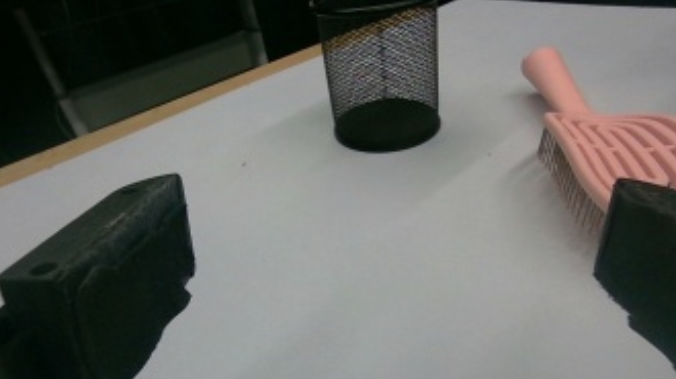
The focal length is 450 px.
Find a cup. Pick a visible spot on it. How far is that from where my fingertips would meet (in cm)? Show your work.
Where the fingertips would meet: pixel (401, 221), depth ≈ 11.2 cm
Cup: pixel (375, 15), depth ≈ 26.4 cm
Ahead = object depth − fingertip depth = 26.4 − 11.2 = 15.2 cm
Right of the fingertips ≈ -0.2 cm
Down from the fingertips ≈ -12.0 cm
Straight-line distance = √(ahead² + right² + down²) = √(15.2² + (-0.2)² + (-12.0)²) = 19.4 cm
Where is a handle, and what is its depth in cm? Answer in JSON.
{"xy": [545, 68], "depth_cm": 33.6}
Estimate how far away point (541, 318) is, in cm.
19.2
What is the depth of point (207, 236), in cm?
26.7
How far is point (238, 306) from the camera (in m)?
0.218
